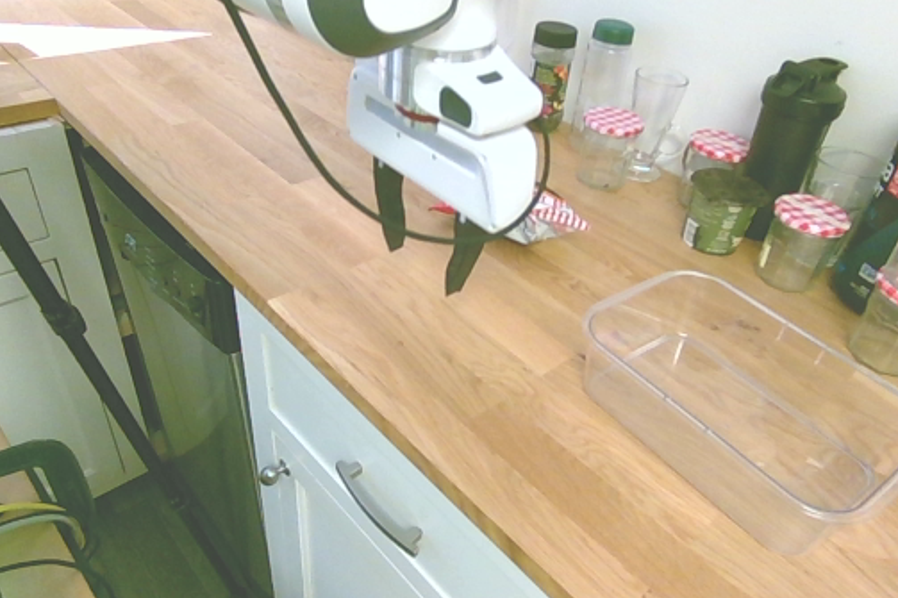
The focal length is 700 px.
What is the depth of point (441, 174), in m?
0.552
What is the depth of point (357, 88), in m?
0.593
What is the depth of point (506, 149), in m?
0.500
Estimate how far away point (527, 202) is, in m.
0.537
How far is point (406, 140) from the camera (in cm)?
57.1
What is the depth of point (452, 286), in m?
0.614
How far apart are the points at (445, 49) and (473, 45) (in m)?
0.021
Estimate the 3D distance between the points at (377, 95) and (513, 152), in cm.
14.5
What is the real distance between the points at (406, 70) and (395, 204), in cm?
16.3
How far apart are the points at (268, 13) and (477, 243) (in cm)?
24.3
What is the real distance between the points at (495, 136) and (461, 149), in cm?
3.9
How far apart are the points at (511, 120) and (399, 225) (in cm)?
20.0
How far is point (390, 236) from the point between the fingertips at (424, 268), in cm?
4.5
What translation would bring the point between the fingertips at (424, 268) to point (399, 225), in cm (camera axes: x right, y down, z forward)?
-2.4, -4.1, 0.5
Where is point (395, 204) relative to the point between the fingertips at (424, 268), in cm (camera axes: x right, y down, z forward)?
-2.6, -5.9, -1.3
